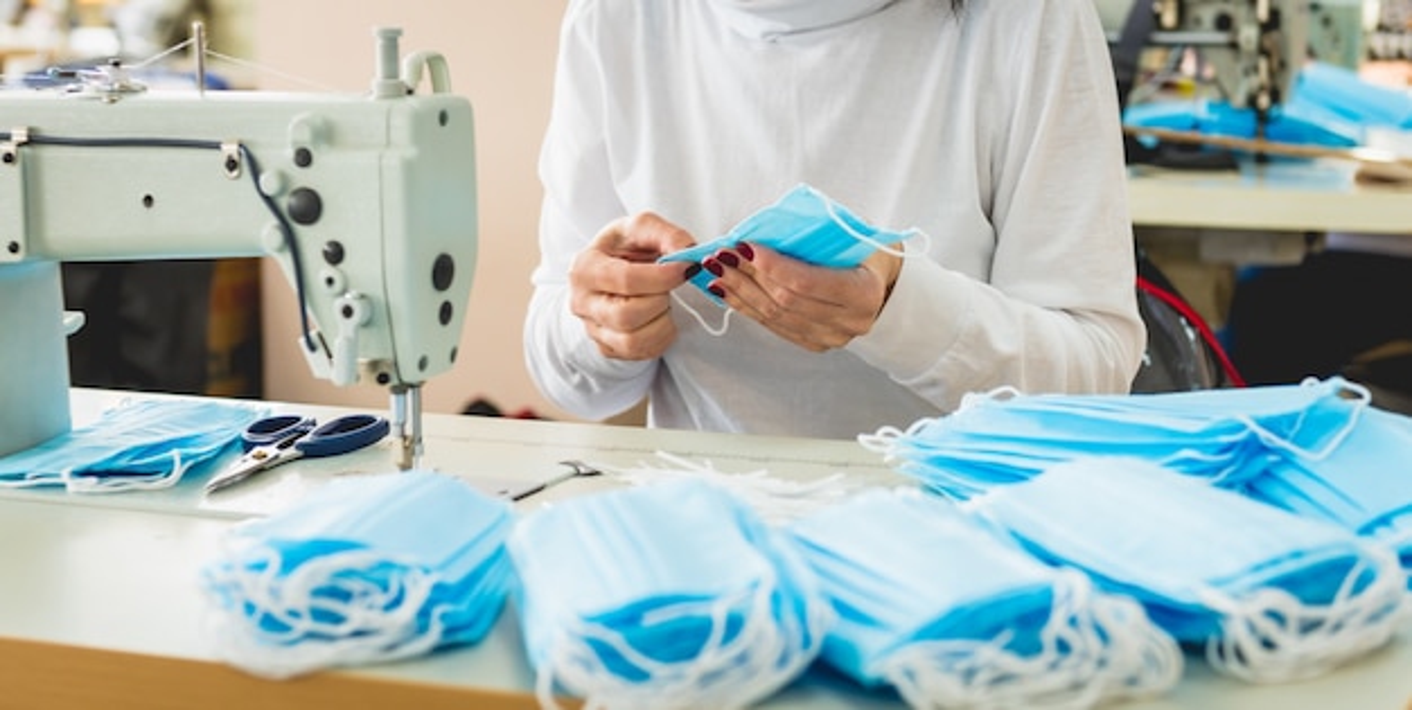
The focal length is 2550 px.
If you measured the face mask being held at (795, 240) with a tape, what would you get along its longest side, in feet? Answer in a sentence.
It's 0.6 ft long.
